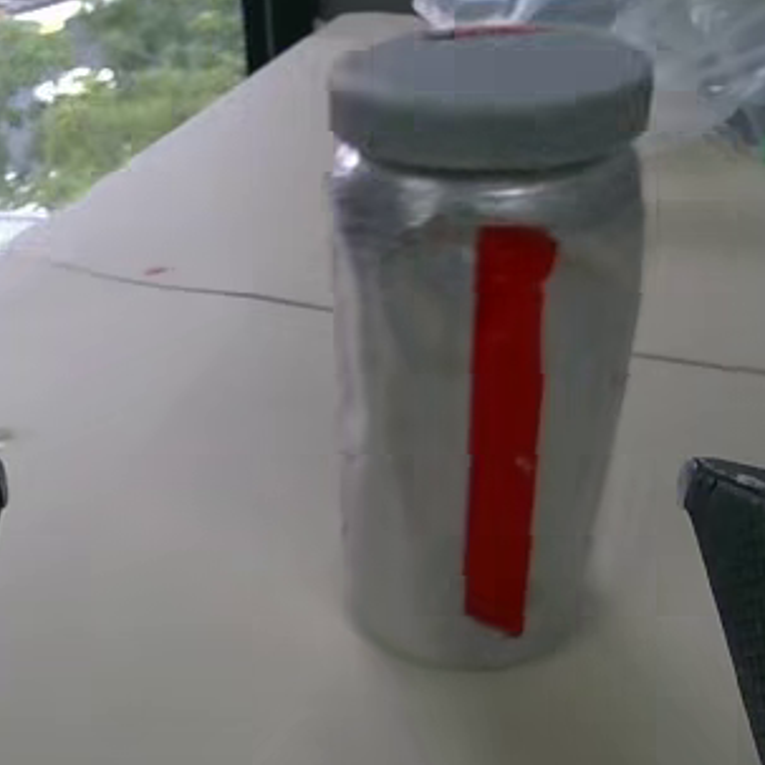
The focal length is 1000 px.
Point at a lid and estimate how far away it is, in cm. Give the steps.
Position in the image: (468, 99)
Edges: (332, 99), (650, 99)
Size in pixels = 650 - 332 = 318 px
Real size: about 4.2 cm
Depth = focal length * real size / size in pixels = 1000 * 4.2 / 318 = 13.2 cm
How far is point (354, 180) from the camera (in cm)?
14.4
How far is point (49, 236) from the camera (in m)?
0.336
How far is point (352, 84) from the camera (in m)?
0.140
